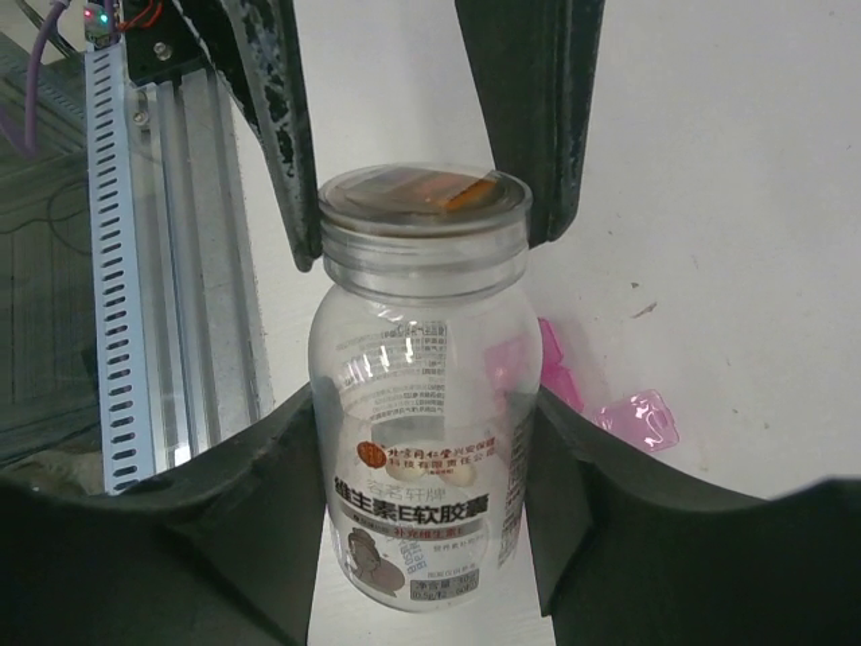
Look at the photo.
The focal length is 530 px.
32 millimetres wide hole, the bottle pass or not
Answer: no
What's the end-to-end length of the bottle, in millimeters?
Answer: I'd say 97 millimetres.
